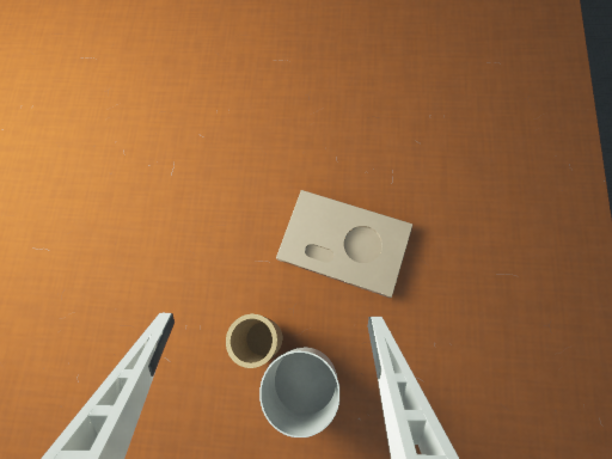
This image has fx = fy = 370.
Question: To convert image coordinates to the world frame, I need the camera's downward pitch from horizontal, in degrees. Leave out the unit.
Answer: 75

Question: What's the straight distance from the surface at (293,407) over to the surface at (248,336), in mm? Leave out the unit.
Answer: 80

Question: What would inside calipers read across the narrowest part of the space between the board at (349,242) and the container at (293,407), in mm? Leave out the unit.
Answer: 73

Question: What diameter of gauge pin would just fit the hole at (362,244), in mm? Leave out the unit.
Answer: 40

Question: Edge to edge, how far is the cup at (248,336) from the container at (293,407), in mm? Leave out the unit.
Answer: 4

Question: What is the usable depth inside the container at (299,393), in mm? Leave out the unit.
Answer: 70

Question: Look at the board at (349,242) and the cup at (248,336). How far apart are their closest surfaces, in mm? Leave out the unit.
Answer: 60

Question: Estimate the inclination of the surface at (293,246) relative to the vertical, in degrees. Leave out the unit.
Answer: 90

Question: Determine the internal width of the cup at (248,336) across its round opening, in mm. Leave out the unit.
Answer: 37

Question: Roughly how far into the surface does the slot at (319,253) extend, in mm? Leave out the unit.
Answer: 6

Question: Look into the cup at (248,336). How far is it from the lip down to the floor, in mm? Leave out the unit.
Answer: 55

